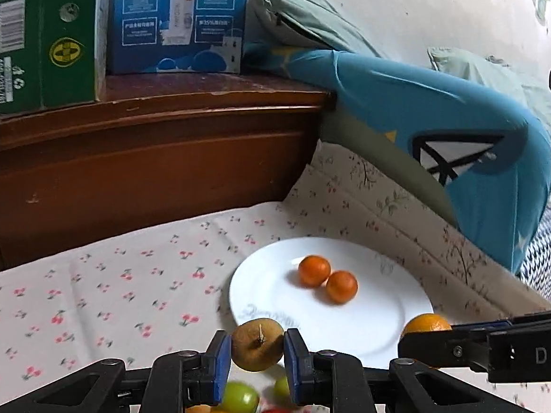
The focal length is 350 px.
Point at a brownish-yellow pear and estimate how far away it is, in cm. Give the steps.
Position in the image: (257, 345)
Edges: (256, 371), (258, 318)
Apparent size = sqrt((258 - 256)**2 + (371 - 318)**2) = 53 px
Real size ~ 2.4 cm
Distance = focal length * real size / apparent size = 350 * 2.4 / 53 = 15.8 cm
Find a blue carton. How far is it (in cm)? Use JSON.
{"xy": [181, 7], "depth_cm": 48.7}
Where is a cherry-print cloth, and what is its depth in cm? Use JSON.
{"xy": [70, 296], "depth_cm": 31.9}
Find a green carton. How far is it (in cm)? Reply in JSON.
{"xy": [46, 21], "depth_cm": 24.1}
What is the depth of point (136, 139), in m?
0.369
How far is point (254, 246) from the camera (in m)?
0.421
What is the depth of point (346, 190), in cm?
44.2
